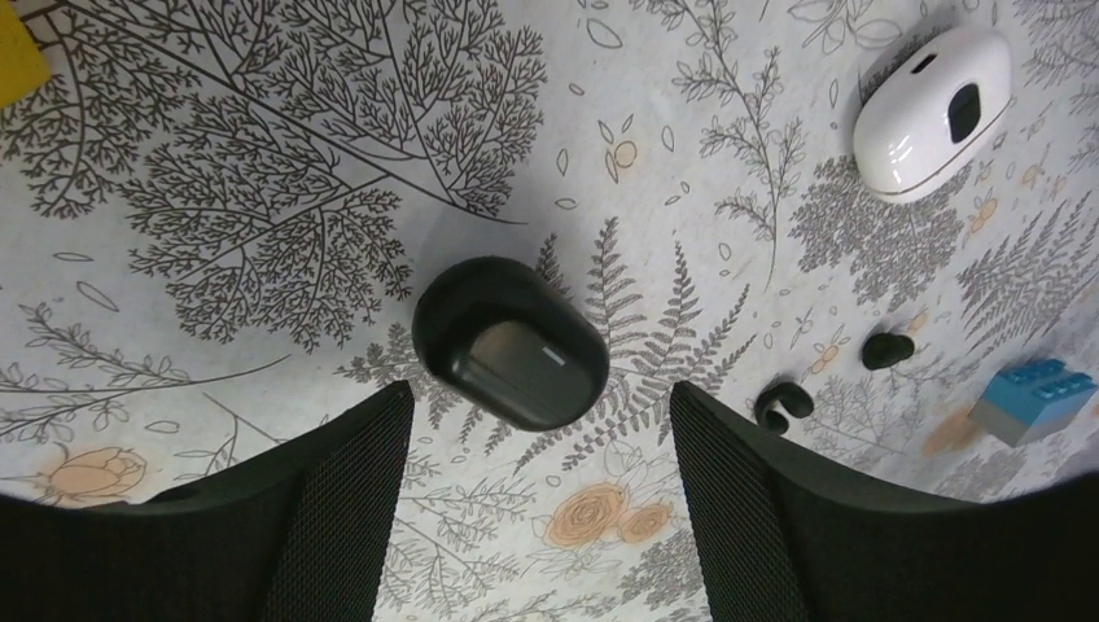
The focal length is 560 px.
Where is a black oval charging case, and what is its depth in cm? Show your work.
Location: (509, 346)
Edge pixels: (473, 401), (549, 286)
Size in pixels = sqrt((549 - 473)**2 + (401 - 286)**2) = 138 px
Physical size ~ 3.6 cm
Depth = focal length * physical size / size in pixels = 560 * 3.6 / 138 = 14.6 cm
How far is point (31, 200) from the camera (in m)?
0.105
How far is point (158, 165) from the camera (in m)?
0.111
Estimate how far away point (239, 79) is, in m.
0.109
